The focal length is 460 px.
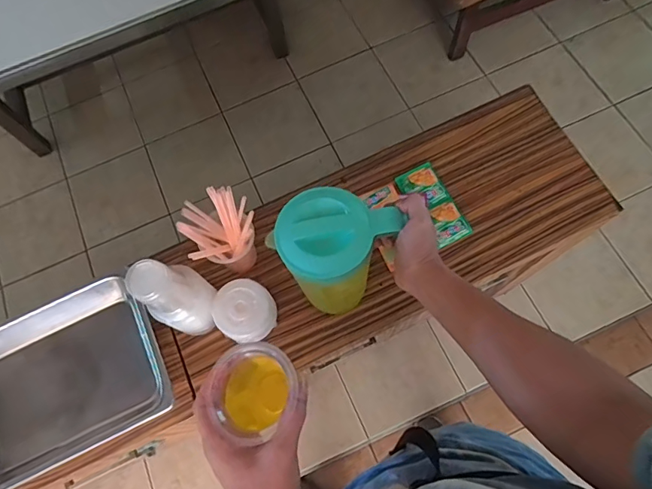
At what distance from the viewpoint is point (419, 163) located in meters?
0.856

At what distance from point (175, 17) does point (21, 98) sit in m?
0.611

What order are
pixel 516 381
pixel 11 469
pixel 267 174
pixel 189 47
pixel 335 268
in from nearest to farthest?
pixel 516 381
pixel 335 268
pixel 11 469
pixel 267 174
pixel 189 47

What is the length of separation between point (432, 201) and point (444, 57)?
1.028m

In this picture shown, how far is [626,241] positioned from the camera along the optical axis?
135.7 centimetres

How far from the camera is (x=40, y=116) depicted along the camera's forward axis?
164.5 cm

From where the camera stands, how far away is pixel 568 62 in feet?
5.131

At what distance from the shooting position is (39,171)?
159.6 cm

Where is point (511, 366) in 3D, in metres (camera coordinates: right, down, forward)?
(0.180, 0.119, 0.452)

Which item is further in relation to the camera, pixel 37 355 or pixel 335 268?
pixel 37 355

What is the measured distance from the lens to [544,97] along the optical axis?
5.128 feet

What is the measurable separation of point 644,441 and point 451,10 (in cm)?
144.4

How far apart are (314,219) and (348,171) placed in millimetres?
316

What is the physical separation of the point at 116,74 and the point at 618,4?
183.4 cm

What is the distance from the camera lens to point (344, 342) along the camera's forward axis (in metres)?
0.799

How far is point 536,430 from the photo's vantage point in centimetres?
43.7

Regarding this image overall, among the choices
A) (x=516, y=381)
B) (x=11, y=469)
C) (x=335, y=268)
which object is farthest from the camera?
(x=11, y=469)

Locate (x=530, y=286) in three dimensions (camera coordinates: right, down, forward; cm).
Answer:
(57.5, 11.7, 131.3)

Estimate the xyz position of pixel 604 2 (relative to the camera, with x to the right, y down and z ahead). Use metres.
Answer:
(0.969, -0.843, 1.634)

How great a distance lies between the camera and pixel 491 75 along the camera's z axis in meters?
1.590

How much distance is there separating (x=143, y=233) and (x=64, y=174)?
18.74 inches

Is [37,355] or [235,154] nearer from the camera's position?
[37,355]
